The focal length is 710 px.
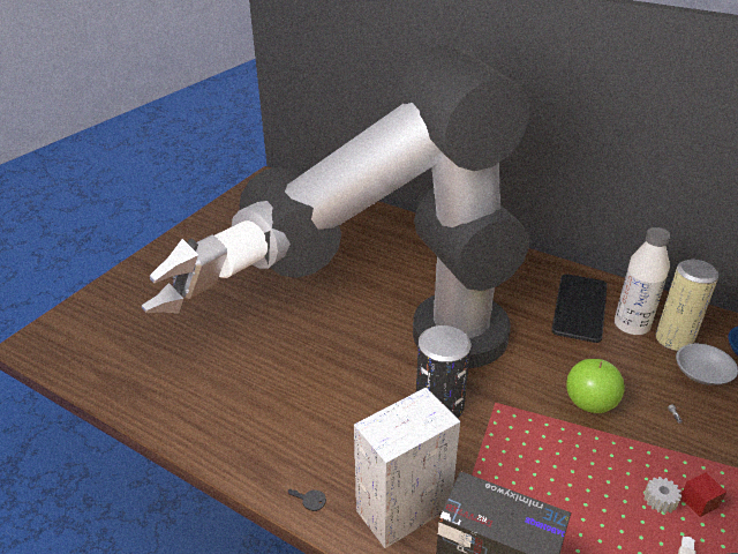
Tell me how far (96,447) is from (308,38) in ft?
4.03

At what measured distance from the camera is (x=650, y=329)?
1087mm

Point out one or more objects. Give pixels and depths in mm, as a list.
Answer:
- gear (662, 495): 830 mm
- key (310, 499): 845 mm
- bowl (706, 364): 1022 mm
- block (702, 494): 817 mm

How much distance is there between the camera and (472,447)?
2.985ft

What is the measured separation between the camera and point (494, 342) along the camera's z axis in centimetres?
101.5

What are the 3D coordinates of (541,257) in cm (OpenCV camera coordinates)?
(30.0, -3.3, 123.6)

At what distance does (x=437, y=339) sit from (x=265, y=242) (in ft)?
0.83

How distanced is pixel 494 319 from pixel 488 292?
8.4 cm

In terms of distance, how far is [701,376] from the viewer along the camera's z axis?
1.00 metres

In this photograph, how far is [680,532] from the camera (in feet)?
2.67

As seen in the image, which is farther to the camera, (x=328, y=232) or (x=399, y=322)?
(x=399, y=322)

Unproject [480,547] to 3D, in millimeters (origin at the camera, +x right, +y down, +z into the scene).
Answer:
(115, 280, 732)

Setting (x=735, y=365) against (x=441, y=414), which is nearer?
(x=441, y=414)

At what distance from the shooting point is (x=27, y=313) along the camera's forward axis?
230.9 centimetres

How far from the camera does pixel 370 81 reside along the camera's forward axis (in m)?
1.28

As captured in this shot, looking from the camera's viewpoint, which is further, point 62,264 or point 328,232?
point 62,264

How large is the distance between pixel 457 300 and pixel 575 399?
0.20 metres

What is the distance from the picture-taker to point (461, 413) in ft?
3.11
